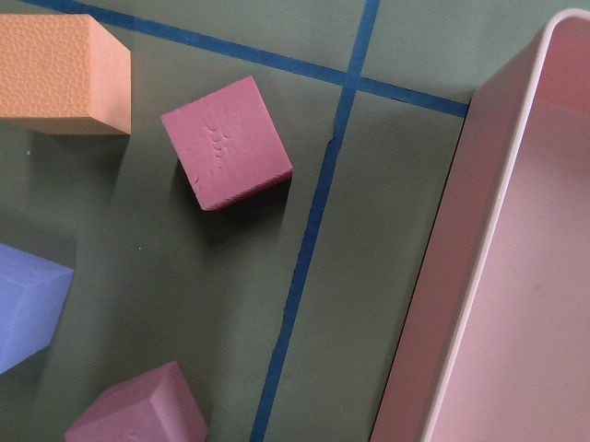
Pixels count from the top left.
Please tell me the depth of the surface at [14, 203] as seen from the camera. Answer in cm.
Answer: roughly 29 cm
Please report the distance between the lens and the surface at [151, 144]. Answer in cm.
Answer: roughly 29 cm
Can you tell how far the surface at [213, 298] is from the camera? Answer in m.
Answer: roughly 0.30 m
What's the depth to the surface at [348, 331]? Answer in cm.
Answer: roughly 31 cm
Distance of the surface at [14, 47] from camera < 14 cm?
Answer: no
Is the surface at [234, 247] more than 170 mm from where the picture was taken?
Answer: yes
